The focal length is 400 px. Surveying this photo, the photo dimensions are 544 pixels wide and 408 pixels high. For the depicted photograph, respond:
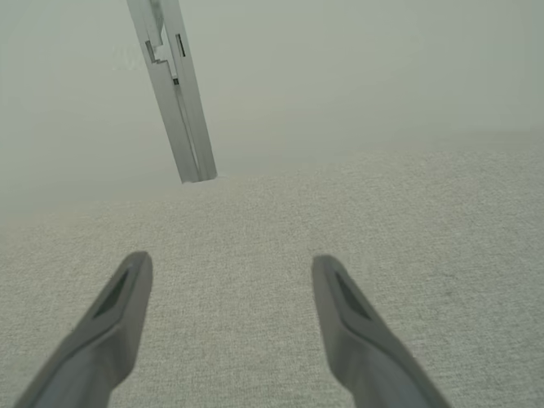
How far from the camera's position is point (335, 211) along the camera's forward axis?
365 millimetres

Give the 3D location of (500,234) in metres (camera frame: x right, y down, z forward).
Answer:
(0.164, 0.023, 0.313)

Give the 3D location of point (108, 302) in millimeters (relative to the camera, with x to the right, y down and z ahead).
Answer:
(-36, 22, 84)

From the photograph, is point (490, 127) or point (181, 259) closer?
point (181, 259)

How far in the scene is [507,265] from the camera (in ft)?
0.931

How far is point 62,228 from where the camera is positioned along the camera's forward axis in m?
0.412

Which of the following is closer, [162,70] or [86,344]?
[86,344]

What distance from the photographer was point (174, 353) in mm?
241

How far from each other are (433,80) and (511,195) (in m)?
0.442

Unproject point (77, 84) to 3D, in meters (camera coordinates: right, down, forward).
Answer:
(-0.349, -0.216, 0.697)

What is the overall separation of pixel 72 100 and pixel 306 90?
424 millimetres

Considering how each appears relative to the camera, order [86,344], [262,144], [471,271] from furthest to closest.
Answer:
[262,144] > [471,271] > [86,344]

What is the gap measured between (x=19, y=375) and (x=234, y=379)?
0.145m

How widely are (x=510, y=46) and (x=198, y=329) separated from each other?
72.8cm

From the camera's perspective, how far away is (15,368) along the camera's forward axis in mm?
243

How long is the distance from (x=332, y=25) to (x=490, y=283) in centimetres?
54.1

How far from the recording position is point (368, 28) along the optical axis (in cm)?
69.7

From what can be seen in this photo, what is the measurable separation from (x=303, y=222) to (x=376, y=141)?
48.1 cm

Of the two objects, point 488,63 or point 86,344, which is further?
point 488,63

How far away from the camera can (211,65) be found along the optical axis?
27.70 inches

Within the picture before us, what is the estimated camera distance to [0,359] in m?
0.251

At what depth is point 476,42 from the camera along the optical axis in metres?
0.721

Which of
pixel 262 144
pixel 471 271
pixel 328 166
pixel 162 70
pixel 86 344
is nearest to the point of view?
pixel 86 344
